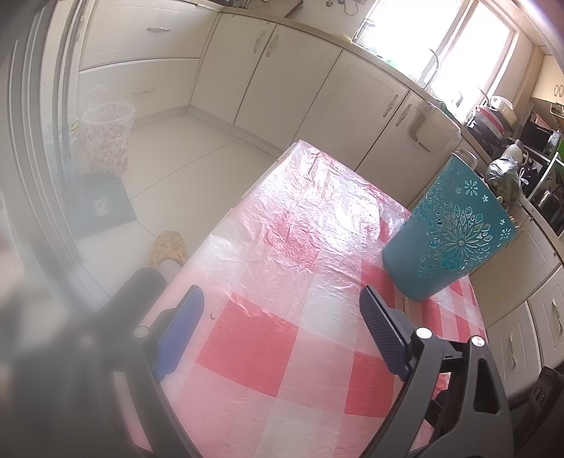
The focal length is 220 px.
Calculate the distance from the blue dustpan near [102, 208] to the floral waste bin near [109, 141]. 23.2 cm
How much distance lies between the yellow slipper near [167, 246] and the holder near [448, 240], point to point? 58.9 cm
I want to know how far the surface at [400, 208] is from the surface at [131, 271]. 69.9 cm
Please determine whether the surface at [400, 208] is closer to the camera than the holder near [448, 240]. No
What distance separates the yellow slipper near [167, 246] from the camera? 52.4 cm
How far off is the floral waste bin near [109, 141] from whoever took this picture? 52.5 cm
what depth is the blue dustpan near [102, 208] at 55.0 cm
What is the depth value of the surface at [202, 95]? 110.5 cm
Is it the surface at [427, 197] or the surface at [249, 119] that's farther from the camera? The surface at [249, 119]
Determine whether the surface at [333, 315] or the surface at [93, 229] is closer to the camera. The surface at [333, 315]
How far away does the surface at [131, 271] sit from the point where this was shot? 50.3 cm
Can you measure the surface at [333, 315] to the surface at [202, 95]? 140.5 cm
